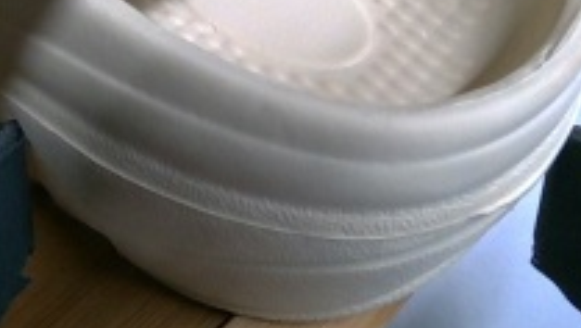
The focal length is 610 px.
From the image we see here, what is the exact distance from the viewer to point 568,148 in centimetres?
9.0

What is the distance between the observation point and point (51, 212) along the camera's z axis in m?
0.11

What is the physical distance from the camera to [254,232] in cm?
9.1

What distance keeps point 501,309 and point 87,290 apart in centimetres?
8.0

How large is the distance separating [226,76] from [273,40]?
0.06 meters

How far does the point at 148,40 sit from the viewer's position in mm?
66

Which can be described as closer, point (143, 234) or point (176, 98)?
point (176, 98)

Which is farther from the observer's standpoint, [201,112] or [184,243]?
[184,243]

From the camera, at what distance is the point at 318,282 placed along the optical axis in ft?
0.33

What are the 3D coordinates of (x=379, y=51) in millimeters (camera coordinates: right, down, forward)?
(17, -22, 120)

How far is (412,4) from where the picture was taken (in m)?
0.12

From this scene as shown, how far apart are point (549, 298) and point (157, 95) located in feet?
0.31

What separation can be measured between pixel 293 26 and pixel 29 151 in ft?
0.20

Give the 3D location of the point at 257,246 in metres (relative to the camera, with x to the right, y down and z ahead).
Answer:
(-0.005, 0.012, 0.093)

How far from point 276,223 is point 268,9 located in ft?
0.19

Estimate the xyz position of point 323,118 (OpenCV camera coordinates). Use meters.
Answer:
(0.004, -0.006, 0.076)

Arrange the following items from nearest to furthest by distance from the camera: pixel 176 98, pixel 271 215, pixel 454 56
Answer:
pixel 176 98 < pixel 271 215 < pixel 454 56

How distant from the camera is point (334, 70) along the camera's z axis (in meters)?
0.12

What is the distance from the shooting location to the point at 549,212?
3.75 inches

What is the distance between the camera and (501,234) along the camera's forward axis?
133 millimetres

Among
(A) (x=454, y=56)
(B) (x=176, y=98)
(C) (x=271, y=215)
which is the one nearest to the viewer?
(B) (x=176, y=98)

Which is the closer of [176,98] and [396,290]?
[176,98]
